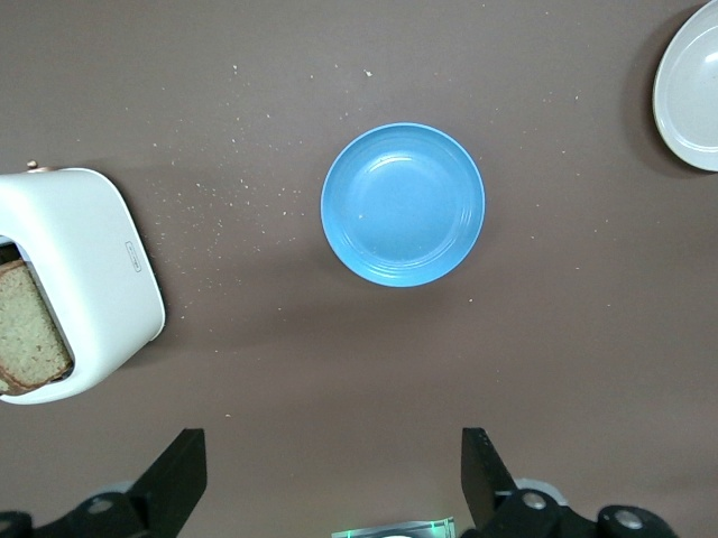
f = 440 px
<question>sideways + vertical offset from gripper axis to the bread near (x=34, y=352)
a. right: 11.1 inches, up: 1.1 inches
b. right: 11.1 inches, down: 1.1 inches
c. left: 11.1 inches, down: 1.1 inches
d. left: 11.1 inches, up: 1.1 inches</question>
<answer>c</answer>
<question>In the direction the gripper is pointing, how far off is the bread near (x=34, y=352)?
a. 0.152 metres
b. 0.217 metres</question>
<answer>b</answer>
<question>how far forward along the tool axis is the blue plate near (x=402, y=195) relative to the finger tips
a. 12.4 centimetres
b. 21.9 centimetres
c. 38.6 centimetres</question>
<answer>c</answer>
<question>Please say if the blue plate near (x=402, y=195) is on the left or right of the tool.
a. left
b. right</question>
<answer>b</answer>
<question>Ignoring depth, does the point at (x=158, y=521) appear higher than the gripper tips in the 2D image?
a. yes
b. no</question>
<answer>b</answer>
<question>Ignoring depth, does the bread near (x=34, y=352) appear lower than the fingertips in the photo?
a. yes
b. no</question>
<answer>b</answer>
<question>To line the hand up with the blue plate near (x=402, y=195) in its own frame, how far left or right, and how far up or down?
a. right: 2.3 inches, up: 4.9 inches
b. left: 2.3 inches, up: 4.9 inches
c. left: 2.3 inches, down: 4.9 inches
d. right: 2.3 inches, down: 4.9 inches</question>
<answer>a</answer>
